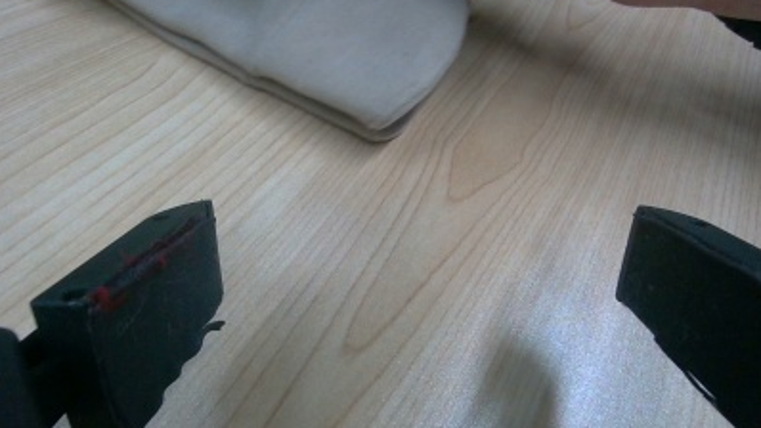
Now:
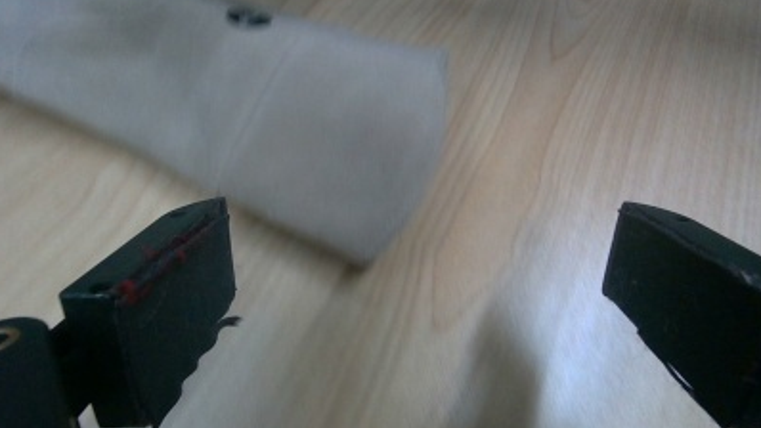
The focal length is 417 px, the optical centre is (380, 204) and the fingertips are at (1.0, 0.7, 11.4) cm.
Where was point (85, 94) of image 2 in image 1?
out of view
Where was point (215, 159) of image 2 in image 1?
[259, 39]
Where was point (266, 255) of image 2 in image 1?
[294, 137]
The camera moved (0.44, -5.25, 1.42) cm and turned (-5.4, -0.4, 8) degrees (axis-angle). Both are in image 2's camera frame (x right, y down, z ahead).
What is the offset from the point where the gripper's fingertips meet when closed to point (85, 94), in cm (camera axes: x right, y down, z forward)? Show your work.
Match in image 1: out of view, so can't triangulate
Estimated depth ≈ 16.1 cm
Right of the camera ≈ -11.6 cm
Down from the camera ≈ -4.3 cm
From the fingertips = (right, down, depth) - fingertips = (-11.6, -4.3, 16.1) - (1.0, 0.7, 11.4) = (-12.6, -5.0, 4.7) cm
Would closing now pinch that exact spot? no
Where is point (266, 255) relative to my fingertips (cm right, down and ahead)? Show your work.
Match in image 1: (294, 137)
Lens distortion: small
Corrected for the turn = (294, 137) rotated by (5.4, 0.4, -8) degrees = (284, 109)
Disparity in y = 109 - 255 = -146 px
Pixels from centre = 109 - 204 = -95 px
Depth = (focal length · move down - pixels from centre · move ahead) / disparity = (417 · (-5.25) - (-95) · 1.42) / (-146) = (-2189.25 - (-134.9)) / (-146) = -2054.35 / (-146) = 14.1 cm
Right of the camera = (x - centre x) · depth / focal length = (266 - 380) · 14.1 / 417 = -3.9 cm
Down from the camera = (y - centre y) · depth / focal length = (255 - 204) · 14.1 / 417 = 1.7 cm
From the fingertips = (right, down, depth) - fingertips = (-3.9, 1.7, 14.1) - (1.0, 0.7, 11.4) = (-4.9, 1.0, 2.7) cm
Would closing now pinch that exact spot? no
